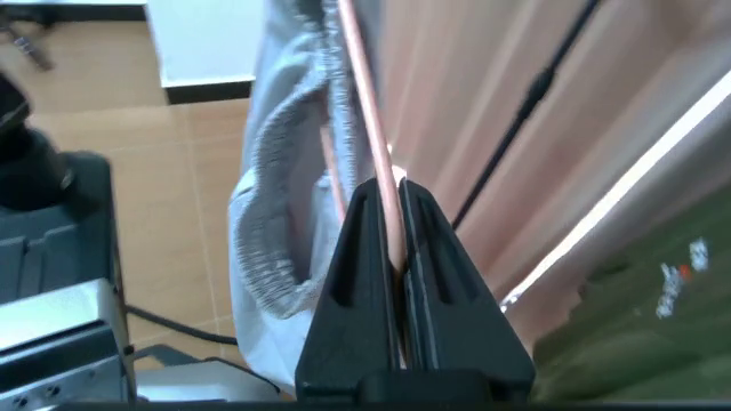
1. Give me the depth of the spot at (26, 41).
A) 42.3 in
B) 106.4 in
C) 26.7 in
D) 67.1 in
D)
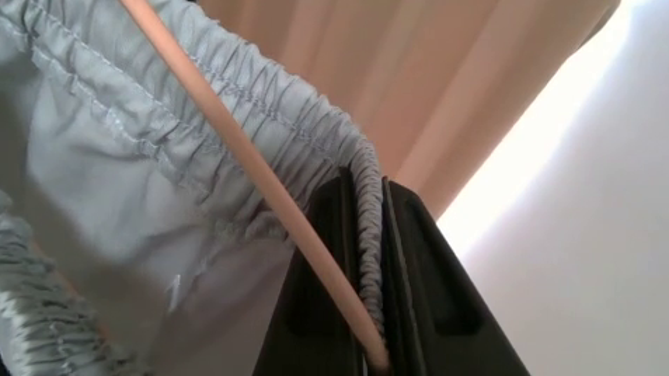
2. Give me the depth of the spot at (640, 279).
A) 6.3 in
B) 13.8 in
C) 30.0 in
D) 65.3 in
C)
